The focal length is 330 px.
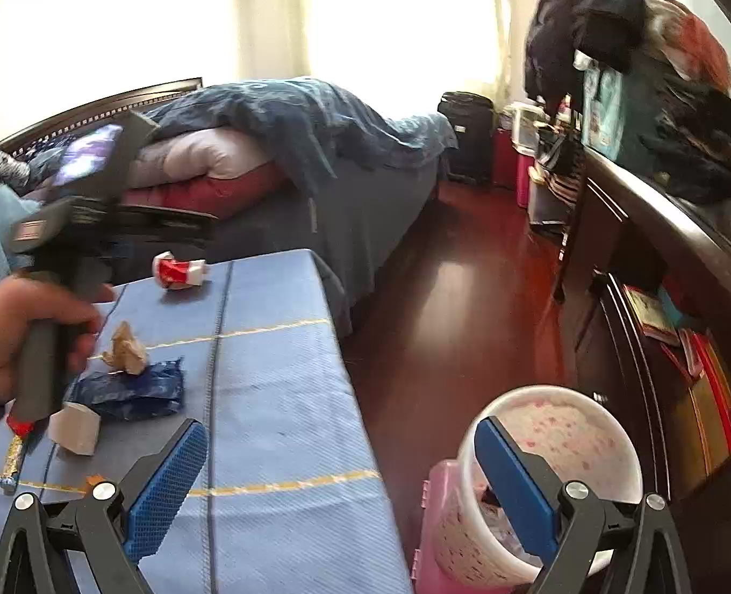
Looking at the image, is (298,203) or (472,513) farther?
(298,203)

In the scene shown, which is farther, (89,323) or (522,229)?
(522,229)

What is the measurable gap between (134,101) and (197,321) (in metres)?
2.58

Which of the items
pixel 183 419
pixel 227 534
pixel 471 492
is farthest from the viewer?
pixel 471 492

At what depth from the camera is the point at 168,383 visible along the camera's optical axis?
0.745ft

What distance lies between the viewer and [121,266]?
2.158 ft

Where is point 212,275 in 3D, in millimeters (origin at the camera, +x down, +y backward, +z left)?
(-30, -387, 193)

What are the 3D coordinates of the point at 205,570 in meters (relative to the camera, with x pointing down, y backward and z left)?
(0.154, -0.121, 0.089)

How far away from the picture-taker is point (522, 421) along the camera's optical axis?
0.35 metres

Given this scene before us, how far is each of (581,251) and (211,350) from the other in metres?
1.13

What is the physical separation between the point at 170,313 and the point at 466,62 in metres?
2.90

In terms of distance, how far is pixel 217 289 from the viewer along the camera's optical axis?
14.23 inches

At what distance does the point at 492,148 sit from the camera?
2272mm

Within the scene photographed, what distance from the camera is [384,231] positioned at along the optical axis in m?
1.03

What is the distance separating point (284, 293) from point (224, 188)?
0.717 ft

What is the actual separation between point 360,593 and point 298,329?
226 mm

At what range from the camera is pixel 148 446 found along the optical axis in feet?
0.61

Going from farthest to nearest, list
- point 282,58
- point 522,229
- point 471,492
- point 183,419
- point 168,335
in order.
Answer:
point 282,58 → point 522,229 → point 168,335 → point 471,492 → point 183,419

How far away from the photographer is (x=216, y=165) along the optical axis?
422 mm

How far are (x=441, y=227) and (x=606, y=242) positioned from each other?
1.10 metres

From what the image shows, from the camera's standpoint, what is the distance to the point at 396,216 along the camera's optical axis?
113.9 cm

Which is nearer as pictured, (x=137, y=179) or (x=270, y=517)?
(x=270, y=517)

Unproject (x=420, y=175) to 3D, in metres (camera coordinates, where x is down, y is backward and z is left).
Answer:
(-0.524, -1.342, -0.239)
